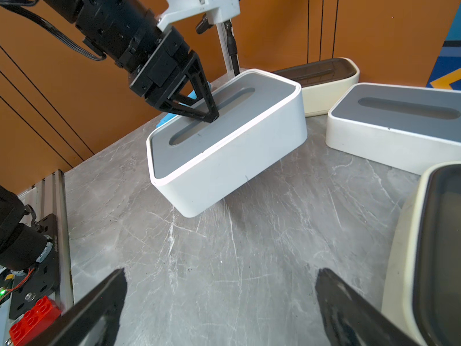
> In your own frame, how far and which ways do you need to move to touch the red toy brick, in cm? Answer in JSON. Use signs: + is right and down and forward.
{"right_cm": -25.6, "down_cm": 20.9, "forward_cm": 9.2}
